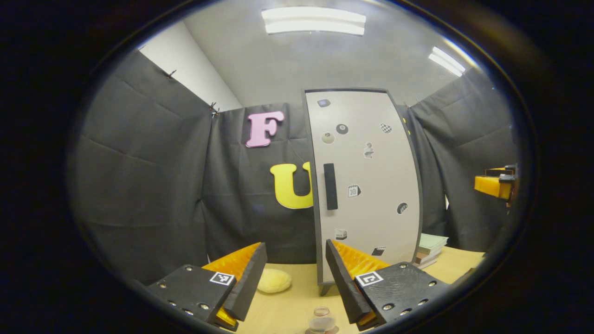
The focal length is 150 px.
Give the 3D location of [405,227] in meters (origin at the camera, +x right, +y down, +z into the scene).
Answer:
(0.367, 0.222, 0.360)

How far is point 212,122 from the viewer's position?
3.613 feet

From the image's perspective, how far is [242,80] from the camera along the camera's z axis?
1932 millimetres

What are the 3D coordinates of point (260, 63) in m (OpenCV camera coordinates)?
(-0.517, -1.735, 1.584)

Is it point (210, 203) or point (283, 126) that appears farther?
point (283, 126)

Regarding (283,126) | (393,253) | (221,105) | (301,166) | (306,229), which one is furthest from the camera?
(221,105)

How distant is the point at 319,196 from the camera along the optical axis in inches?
16.73

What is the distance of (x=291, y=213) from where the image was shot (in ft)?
2.707

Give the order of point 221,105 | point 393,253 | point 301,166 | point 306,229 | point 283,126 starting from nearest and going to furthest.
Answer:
point 393,253, point 306,229, point 301,166, point 283,126, point 221,105

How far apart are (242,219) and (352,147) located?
780mm

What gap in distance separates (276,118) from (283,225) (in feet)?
2.821

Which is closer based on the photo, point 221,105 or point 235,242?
point 235,242

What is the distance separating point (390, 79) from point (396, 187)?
2.408 meters

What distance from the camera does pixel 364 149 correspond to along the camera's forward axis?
440 millimetres

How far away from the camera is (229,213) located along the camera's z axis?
0.836 metres

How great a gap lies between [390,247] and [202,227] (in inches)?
40.53

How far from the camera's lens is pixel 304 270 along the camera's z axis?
673 millimetres

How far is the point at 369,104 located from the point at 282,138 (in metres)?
0.659

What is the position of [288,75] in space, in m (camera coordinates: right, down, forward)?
(-0.122, -1.644, 1.873)

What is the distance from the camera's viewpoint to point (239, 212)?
0.843m

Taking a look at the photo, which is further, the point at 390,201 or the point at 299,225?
the point at 299,225

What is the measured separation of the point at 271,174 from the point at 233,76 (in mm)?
2117

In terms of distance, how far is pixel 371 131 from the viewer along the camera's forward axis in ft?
1.488
